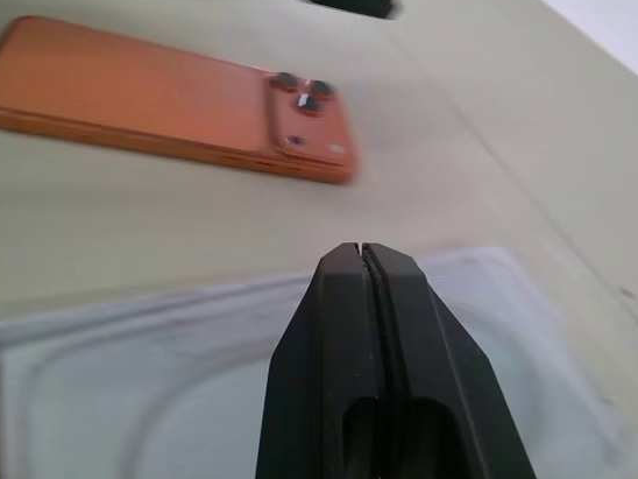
> Estimate how far the surface at (529, 357) lies from the surface at (625, 443) in the physical scene. Answer in m. Round it.
0.04 m.
> Report the depth value at the surface at (576, 377). Answer in m. Round it.
0.19 m.
> Report the depth value at the surface at (529, 357). Answer in m. Round it.
0.19 m.
> Depth estimate for the surface at (531, 384), please. Answer in m. Round it.
0.18 m.
> Any idea how far the surface at (245, 121) is from the surface at (461, 106)? Answer in m. Round it.
0.18 m.
> Estimate the distance from the camera to the surface at (115, 149). Answer in m. Round it.
0.19 m.
> What is the depth value of the surface at (461, 106)? Answer in m. Round it.
0.33 m.
